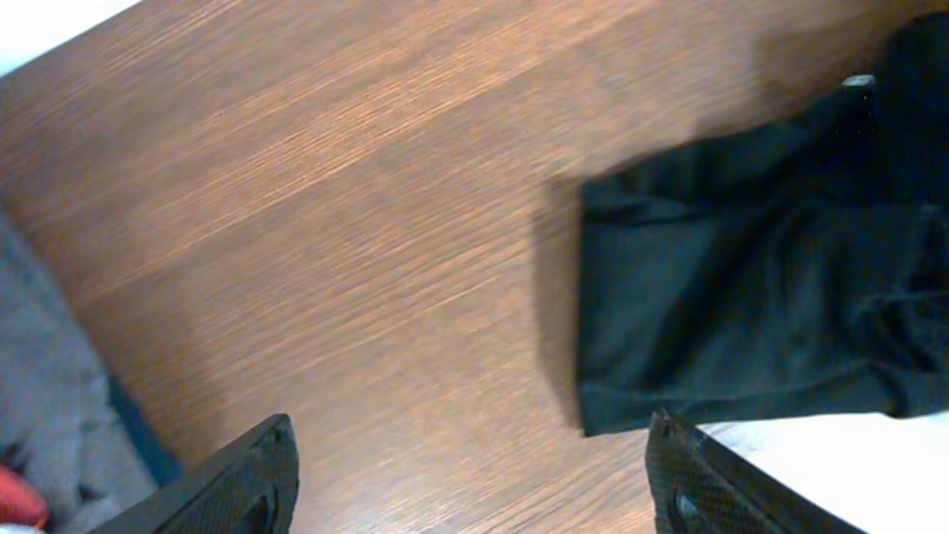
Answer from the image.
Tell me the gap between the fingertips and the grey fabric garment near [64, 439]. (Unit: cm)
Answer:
25.9cm
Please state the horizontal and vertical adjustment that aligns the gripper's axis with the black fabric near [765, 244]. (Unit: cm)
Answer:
right 17.1cm, down 3.9cm
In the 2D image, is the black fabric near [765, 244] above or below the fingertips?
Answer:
above
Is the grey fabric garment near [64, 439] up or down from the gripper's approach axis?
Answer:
down
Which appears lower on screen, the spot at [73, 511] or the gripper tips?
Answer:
the spot at [73, 511]
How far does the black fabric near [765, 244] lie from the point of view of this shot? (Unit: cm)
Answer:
28.2cm
